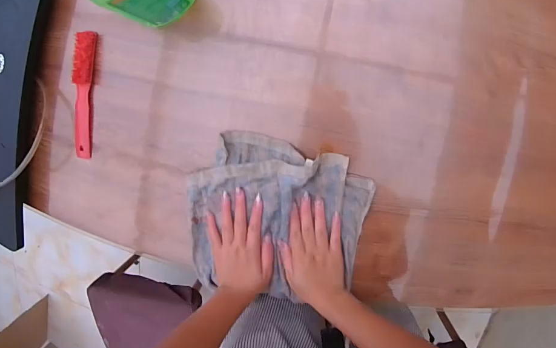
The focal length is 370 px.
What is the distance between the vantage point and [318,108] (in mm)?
535

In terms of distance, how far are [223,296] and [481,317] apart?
4.407 ft

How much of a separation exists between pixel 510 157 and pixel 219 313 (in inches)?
19.56

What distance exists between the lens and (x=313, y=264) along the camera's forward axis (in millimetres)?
552

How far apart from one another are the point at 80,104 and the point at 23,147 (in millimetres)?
162

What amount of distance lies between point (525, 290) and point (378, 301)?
29.1 centimetres

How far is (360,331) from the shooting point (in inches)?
18.87

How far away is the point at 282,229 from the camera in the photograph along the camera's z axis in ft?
1.828

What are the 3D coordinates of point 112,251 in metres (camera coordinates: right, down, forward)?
(-0.783, 0.395, 1.624)

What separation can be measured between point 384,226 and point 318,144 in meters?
0.166

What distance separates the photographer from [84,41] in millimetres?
529

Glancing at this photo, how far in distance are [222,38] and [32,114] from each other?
408 mm

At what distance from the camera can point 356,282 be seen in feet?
1.901

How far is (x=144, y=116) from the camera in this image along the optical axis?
1.845 feet

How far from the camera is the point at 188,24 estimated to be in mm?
535

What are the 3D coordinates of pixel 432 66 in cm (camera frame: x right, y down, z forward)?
(22.8, -15.5, 49.9)

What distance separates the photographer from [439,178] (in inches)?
20.85

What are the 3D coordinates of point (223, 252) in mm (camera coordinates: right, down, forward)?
(-85, 122, 567)
